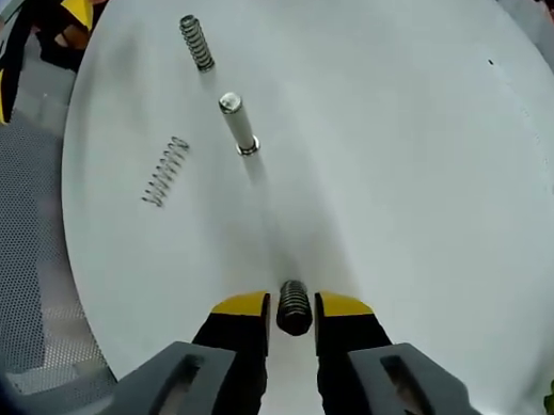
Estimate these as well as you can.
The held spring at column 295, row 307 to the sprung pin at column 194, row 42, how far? 7.7 inches.
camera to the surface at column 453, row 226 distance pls 5.5 inches.
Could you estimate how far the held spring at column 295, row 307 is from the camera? 4.2 inches.
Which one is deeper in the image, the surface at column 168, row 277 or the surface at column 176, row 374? The surface at column 168, row 277.
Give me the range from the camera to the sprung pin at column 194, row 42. 5.3 inches.
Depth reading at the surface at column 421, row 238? 5.5 inches.
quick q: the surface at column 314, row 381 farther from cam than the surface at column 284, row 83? Nope.
